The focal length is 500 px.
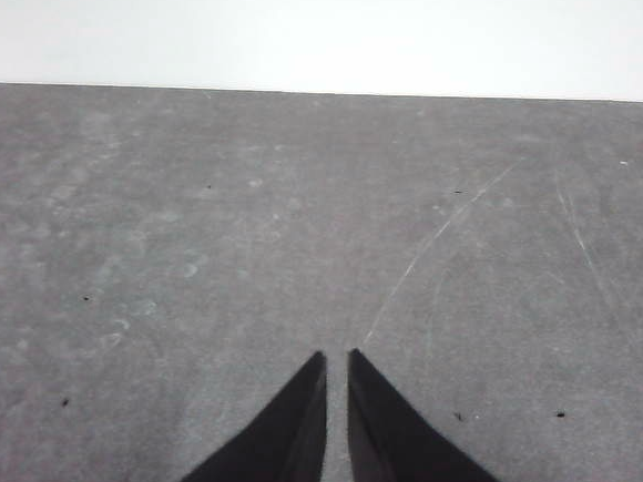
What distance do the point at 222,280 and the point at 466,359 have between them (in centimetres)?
16.5

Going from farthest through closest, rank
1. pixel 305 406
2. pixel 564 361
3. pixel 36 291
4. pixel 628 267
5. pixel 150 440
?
pixel 628 267 > pixel 36 291 > pixel 564 361 > pixel 150 440 > pixel 305 406

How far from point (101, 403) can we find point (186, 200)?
0.705 feet

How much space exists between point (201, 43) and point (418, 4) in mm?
276

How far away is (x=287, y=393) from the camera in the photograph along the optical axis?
0.098 m

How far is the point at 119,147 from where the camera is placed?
1.706 feet

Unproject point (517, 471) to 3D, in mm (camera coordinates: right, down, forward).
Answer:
(89, 105, 224)

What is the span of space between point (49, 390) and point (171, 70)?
51.3cm

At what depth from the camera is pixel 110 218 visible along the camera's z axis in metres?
0.402

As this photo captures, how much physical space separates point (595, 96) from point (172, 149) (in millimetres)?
546

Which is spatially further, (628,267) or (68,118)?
(68,118)

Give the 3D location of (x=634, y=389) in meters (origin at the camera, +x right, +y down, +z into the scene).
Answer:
(0.168, 0.080, 0.264)

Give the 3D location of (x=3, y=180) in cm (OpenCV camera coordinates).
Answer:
(-28.1, -5.4, 45.2)

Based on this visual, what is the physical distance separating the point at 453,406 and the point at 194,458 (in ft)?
0.422

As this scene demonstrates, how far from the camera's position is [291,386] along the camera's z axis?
4.00 inches

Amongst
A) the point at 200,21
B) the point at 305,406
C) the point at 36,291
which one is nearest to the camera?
the point at 305,406

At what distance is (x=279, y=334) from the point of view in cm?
29.7

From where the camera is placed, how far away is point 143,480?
8.60 inches

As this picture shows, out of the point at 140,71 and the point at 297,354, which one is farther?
the point at 140,71

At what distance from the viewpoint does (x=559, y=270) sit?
1.164ft

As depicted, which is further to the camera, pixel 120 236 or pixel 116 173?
pixel 116 173

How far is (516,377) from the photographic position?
271 millimetres

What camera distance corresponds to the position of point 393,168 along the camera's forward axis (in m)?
0.495
